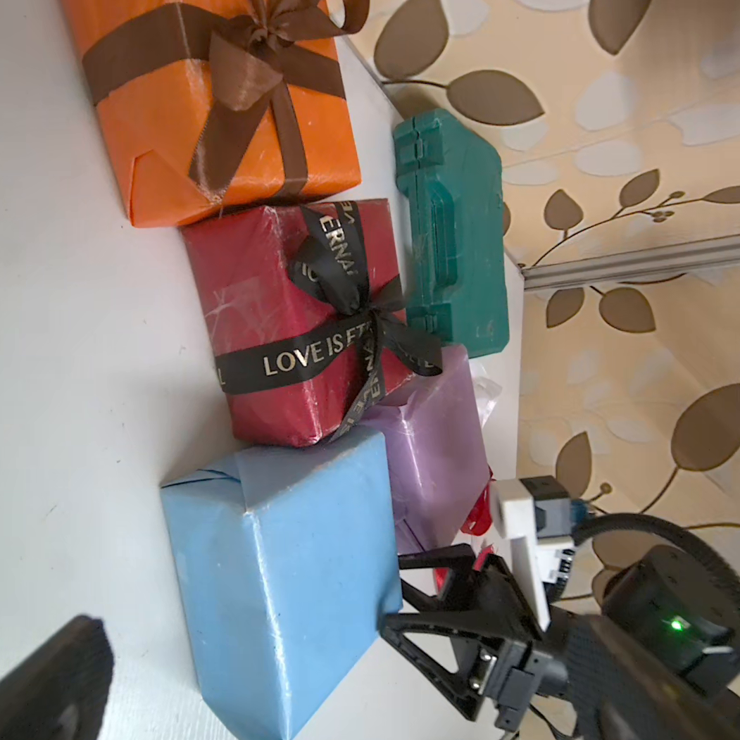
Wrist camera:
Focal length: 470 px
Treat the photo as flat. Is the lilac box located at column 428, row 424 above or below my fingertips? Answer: above
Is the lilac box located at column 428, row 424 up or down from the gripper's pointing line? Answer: down
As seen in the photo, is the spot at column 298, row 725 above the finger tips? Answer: no
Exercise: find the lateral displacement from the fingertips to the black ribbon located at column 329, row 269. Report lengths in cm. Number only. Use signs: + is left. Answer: +0.6
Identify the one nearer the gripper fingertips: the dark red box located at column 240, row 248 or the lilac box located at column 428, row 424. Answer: dark red box
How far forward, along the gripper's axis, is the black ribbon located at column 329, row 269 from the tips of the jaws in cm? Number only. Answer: 20.0
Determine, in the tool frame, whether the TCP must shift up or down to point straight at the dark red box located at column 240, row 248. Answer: up
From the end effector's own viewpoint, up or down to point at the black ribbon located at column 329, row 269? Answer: up
